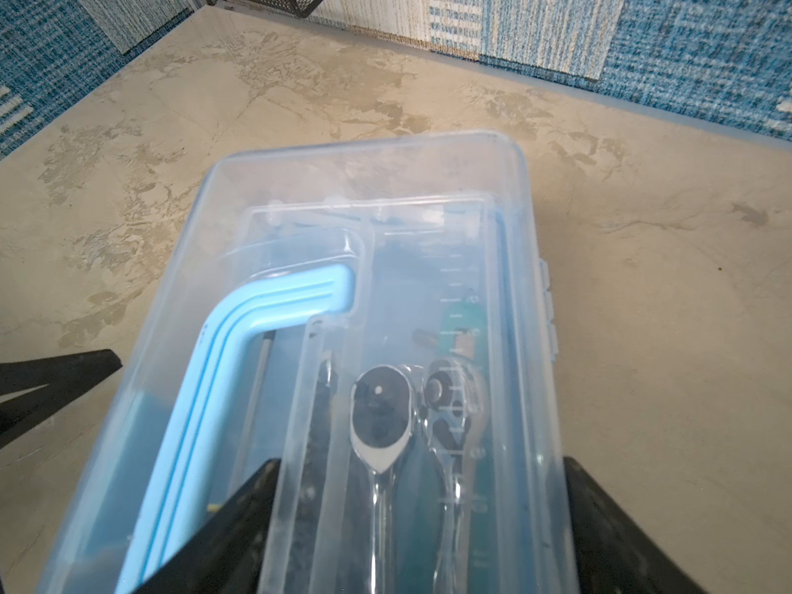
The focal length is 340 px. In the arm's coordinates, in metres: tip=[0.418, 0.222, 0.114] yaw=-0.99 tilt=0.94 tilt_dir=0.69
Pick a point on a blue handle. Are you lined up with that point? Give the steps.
Blue handle: pixel (270, 304)
Going straight down, the gripper lands at: (443, 476)
Error right in the image ≈ -0.050 m
Error up in the image ≈ 0.052 m
Image right, in the arm's axes = (cos(yaw), sin(yaw)) = (cos(-0.99), sin(-0.99)) = (0.549, -0.836)
Image up, in the arm's axes = (-sin(yaw), cos(yaw)) = (0.836, 0.549)
Move = error right · image right + error up · image up = -0.050 · (0.549, -0.836) + 0.052 · (0.836, 0.549) = (0.016, 0.070) m
New position = tip + move = (0.418, 0.222) + (0.016, 0.070) = (0.434, 0.292) m
Length of the move = √(0.016² + 0.070²) = 0.072 m
Lined up (within 0.02 m)? 0.072 ≥ 0.02, so no
